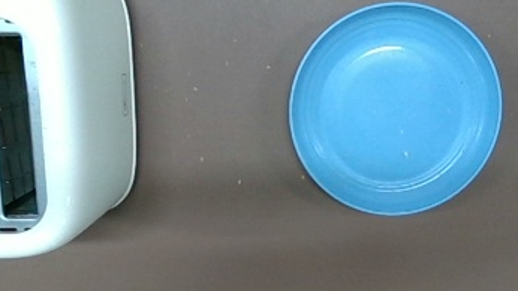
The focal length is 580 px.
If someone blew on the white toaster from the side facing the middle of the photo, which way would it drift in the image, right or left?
Left.
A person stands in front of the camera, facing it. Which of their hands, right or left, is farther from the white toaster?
Left.
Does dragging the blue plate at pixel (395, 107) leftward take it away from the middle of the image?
No.
